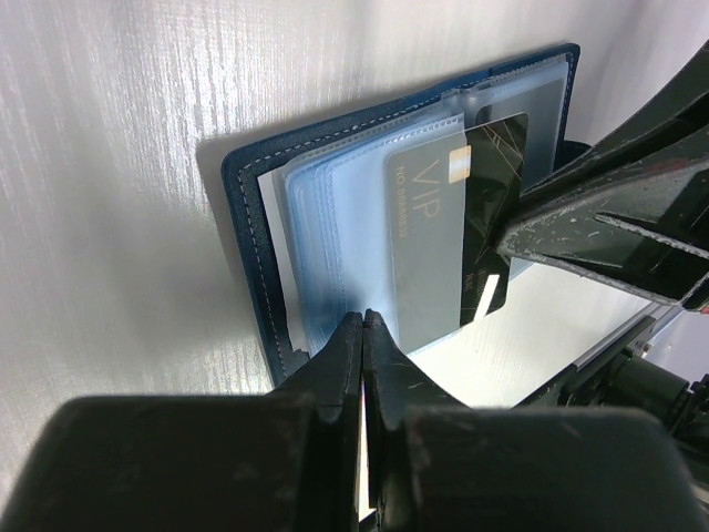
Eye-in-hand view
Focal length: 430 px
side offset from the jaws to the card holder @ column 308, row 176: Left 1.4 centimetres.
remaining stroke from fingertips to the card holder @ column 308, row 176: 0.6 centimetres.
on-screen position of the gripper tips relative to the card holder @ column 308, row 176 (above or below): Below.
